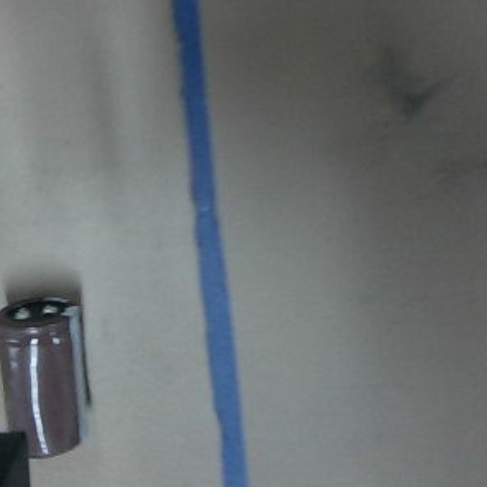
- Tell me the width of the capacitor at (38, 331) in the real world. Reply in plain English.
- In reality, the capacitor at (38, 331) is 3cm wide.
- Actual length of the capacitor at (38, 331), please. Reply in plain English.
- A ruler laid along the capacitor at (38, 331) would read about 6cm.
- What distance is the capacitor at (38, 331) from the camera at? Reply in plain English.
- Looking through the camera, the capacitor at (38, 331) is about 27cm away.
